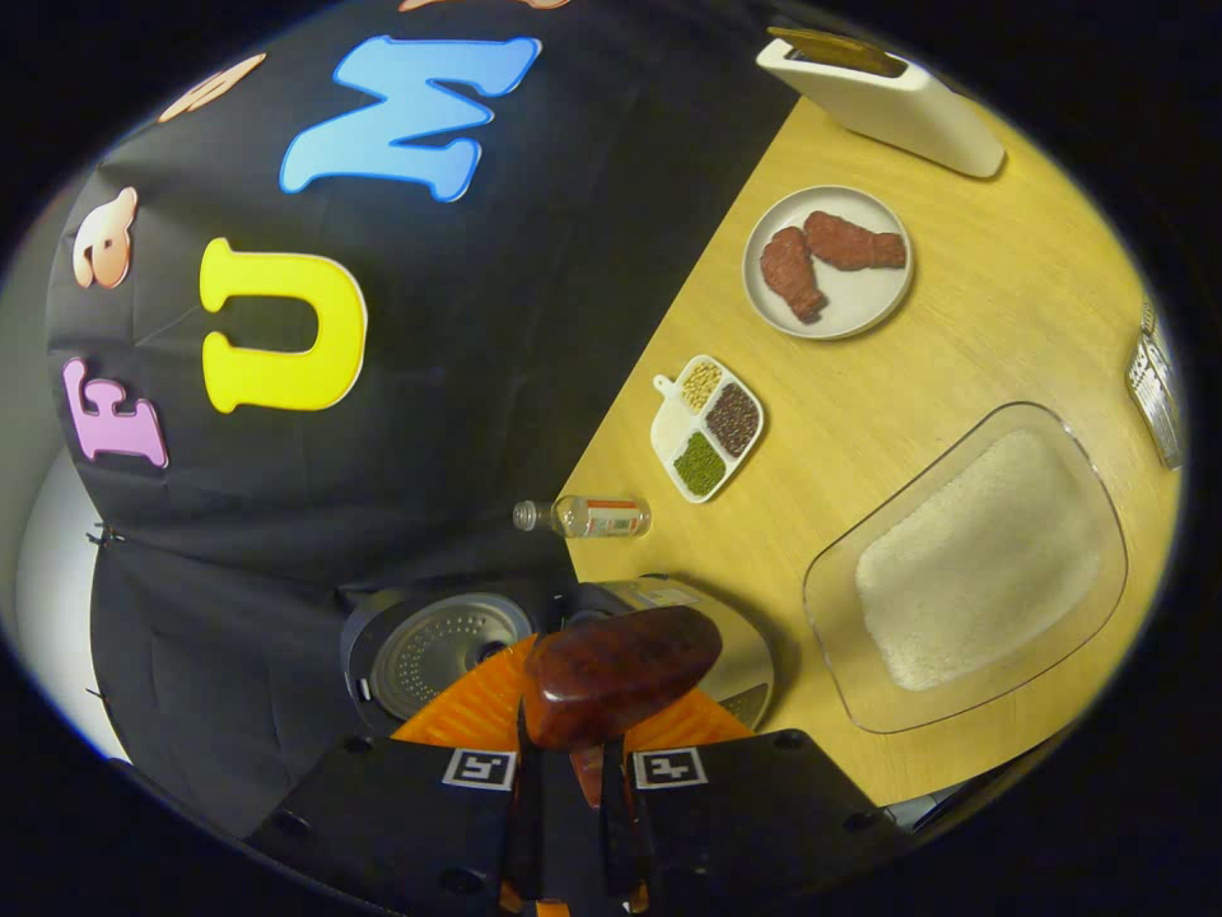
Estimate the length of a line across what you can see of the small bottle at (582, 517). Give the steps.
Real span ≈ 19.4 cm
Edges: (513, 517), (649, 517)
Span in the image = 649 − 513 = 136 px
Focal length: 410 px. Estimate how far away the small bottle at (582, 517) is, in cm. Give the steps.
Distance from the camera = focal length × real span / span in the image = 410 × 19.4 / 136 = 58.5 cm
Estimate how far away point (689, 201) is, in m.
0.493
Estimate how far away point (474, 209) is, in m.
0.464
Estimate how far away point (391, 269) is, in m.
0.499
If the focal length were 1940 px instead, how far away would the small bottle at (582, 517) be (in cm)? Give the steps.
Distance from the camera = focal length × real span / span in the image = 1940 × 19.4 / 136 = 276.7 cm
